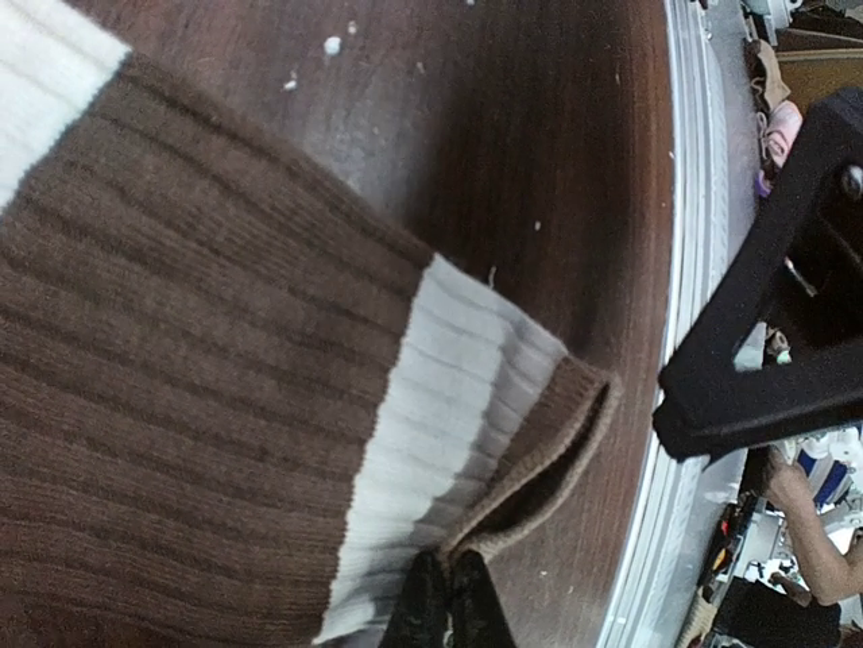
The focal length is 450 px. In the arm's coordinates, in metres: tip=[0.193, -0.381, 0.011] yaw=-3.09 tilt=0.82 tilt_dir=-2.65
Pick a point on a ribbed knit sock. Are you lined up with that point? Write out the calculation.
Ribbed knit sock: pixel (262, 397)
Spot straight below the gripper: (427, 561)
Error right in the image ≈ -0.037 m
Error up in the image ≈ 0.046 m
Image right, in the arm's axes = (cos(yaw), sin(yaw)) = (cos(-3.09), sin(-3.09)) = (-0.999, -0.052)
Image up, in the arm's axes = (-sin(yaw), cos(yaw)) = (0.052, -0.999)
Move = error right * image right + error up * image up = -0.037 * (-0.999, -0.052) + 0.046 * (0.052, -0.999) = (0.039, -0.044) m
Target = tip + move = (0.193, -0.381) + (0.039, -0.044) = (0.232, -0.425) m
Length of the move = sqrt(0.039^2 + (-0.044)^2) = 0.059 m
Lined up (within 0.02 m)? 0.059 >= 0.02, so no
